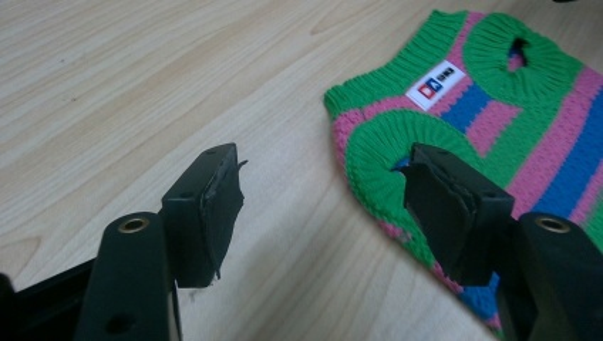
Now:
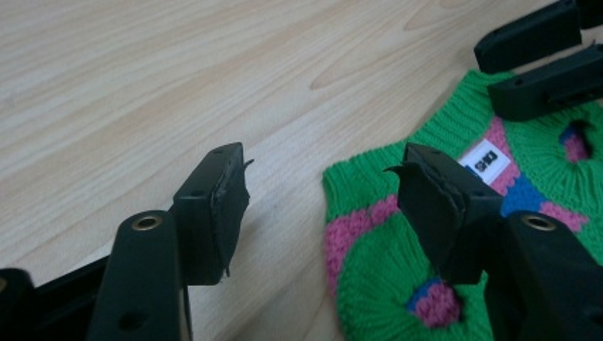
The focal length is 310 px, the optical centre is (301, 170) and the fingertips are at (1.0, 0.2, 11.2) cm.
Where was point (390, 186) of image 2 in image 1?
[375, 97]
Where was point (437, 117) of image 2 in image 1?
[409, 47]
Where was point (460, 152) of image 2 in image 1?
[426, 71]
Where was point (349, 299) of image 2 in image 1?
[354, 164]
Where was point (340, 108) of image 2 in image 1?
[336, 46]
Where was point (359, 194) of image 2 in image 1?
[353, 100]
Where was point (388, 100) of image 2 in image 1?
[373, 38]
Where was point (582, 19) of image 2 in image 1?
out of view
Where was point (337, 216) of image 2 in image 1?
[340, 114]
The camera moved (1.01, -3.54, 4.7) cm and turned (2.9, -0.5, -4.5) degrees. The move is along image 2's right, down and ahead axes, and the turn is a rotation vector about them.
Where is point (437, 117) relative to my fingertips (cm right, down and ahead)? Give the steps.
Match in image 1: (409, 47)
Lens distortion: small
Corrected for the turn = (409, 47) rotated by (-2.9, 0.5, 4.5) degrees = (419, 73)
Shift in y = 73 − 117 = -44 px
Pixels from centre = 73 − 170 = -97 px
Depth = (focal length × move down − pixels from centre × move ahead) ÷ shift = (310 × (-3.54) − (-97) × 4.7) ÷ (-44) = (-1097.4 − (-455.9)) ÷ (-44) = -641.5 ÷ (-44) = 14.6 cm
Right of the camera = (x − centre x) × depth ÷ focal length = (437 − 301) × 14.6 ÷ 310 = 6.4 cm
Down from the camera = (y − centre y) × depth ÷ focal length = (117 − 170) × 14.6 ÷ 310 = -2.5 cm
From the fingertips = (right, down, depth) − fingertips = (6.4, -2.5, 14.6) − (1.0, 0.2, 11.2) = (5.4, -2.7, 3.4) cm
If I closed now, would that point be between the fingertips? no
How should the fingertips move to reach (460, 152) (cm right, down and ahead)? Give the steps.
Match in image 1: (426, 71)
Lens distortion: small
Corrected for the turn = (426, 71) rotated by (-2.9, 0.5, 4.5) degrees = (434, 98)
Shift in y = 98 − 152 = -54 px
Pixels from centre = 98 − 170 = -72 px
Depth = (focal length × move down − pixels from centre × move ahead) ÷ shift = (310 × (-3.54) − (-72) × 4.7) ÷ (-54) = (-1097.4 − (-338.4)) ÷ (-54) = -759 ÷ (-54) = 14.1 cm
Right of the camera = (x − centre x) × depth ÷ focal length = (460 − 301) × 14.1 ÷ 310 = 7.2 cm
Down from the camera = (y − centre y) × depth ÷ focal length = (152 − 170) × 14.1 ÷ 310 = -0.8 cm
From the fingertips = (right, down, depth) − fingertips = (7.2, -0.8, 14.1) − (1.0, 0.2, 11.2) = (6.2, -1.0, 2.9) cm
If I closed now, would that point be between the fingertips? no
